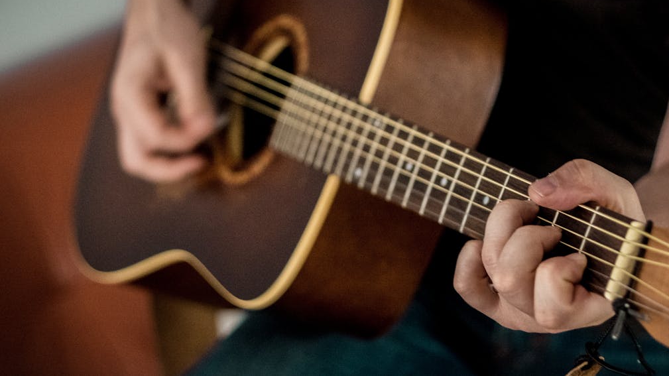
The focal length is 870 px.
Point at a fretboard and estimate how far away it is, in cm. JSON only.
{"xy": [419, 169], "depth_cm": 49.3}
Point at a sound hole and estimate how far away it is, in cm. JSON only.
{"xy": [256, 95], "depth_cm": 69.8}
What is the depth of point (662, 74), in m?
0.565
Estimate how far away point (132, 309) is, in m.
0.953
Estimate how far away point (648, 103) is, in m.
0.556
